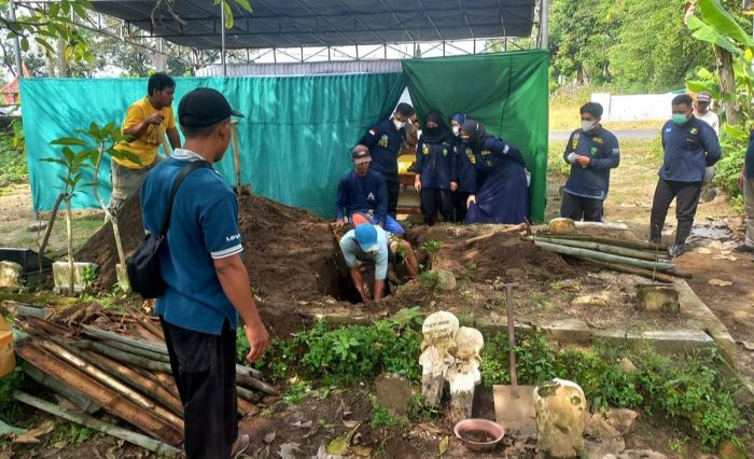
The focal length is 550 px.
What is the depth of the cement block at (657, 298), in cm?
407.4
